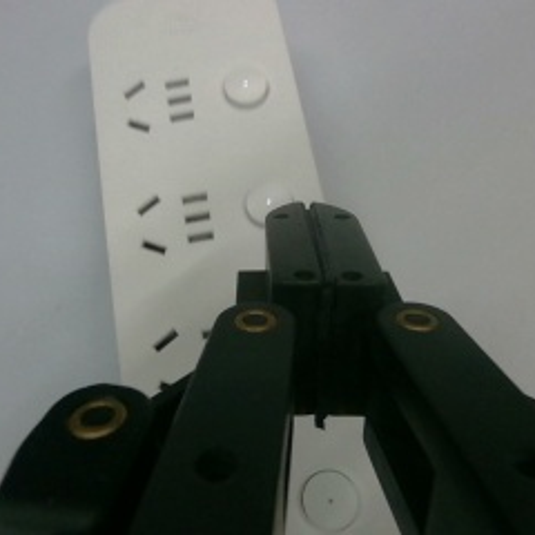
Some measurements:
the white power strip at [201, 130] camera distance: 0.161 m
